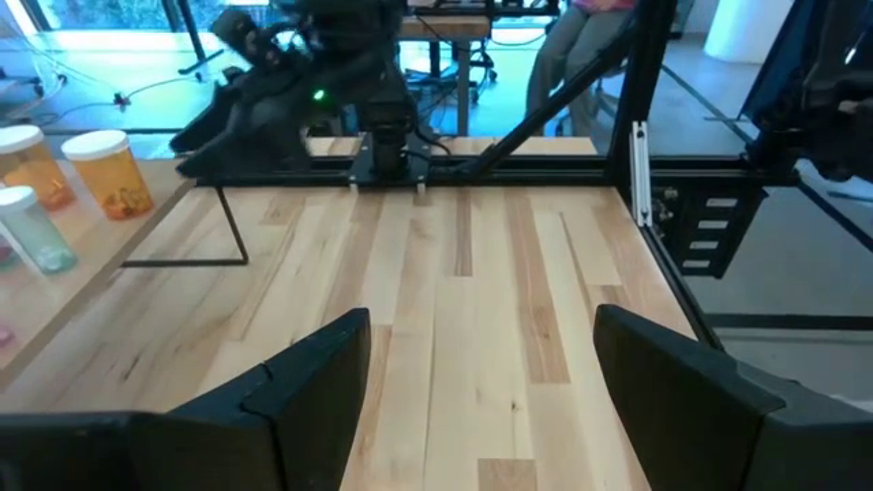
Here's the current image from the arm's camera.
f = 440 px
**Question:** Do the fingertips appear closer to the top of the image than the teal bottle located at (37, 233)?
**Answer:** No.

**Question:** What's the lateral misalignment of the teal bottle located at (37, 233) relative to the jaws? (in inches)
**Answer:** About 11.9 inches to the left.

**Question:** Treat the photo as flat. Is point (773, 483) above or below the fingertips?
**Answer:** Point (773, 483) appears below the fingertips in the photo.

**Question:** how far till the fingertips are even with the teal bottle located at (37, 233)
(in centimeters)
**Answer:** Around 20.2 centimeters forward.

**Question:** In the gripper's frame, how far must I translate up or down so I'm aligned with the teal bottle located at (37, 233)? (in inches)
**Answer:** Shift 1.6 inches down.

